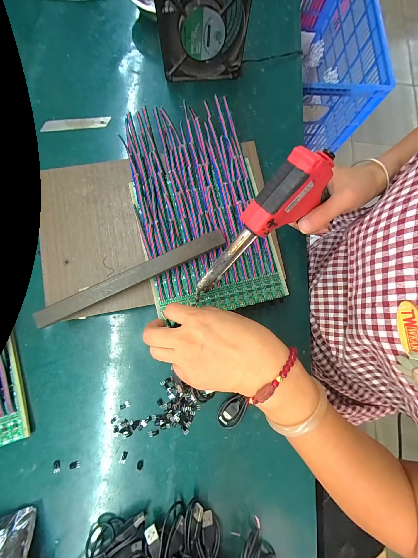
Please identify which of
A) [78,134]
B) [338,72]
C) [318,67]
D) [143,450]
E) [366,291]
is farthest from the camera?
[318,67]

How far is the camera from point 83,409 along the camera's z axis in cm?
29.8

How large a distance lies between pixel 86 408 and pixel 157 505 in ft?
0.481

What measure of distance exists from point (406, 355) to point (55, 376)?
0.377 m

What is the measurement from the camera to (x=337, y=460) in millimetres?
213

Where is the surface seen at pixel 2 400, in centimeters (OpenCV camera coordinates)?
(-25.1, 14.7, 28.4)

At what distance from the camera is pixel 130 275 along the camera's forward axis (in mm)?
276

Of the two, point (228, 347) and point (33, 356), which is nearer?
point (228, 347)

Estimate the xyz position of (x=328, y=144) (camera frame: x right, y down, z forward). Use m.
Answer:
(0.516, -0.583, 1.017)

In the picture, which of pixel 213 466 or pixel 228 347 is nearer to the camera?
pixel 228 347

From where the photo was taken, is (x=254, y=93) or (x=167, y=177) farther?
(x=254, y=93)

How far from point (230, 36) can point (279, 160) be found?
0.190m

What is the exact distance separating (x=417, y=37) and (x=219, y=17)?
199.1 cm

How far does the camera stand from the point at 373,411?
1.234 ft

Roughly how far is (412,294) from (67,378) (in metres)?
0.381

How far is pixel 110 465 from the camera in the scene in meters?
0.288

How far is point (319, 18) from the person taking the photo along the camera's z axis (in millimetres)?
1111

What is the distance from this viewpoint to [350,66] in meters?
0.968

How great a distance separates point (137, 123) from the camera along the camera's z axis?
31.9 cm

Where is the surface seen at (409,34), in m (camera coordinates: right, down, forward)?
(1.194, -1.454, 1.396)

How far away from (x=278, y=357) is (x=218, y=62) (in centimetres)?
43.2

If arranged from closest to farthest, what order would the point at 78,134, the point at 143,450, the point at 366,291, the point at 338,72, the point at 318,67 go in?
1. the point at 366,291
2. the point at 143,450
3. the point at 78,134
4. the point at 338,72
5. the point at 318,67

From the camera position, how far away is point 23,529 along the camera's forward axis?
0.261 meters
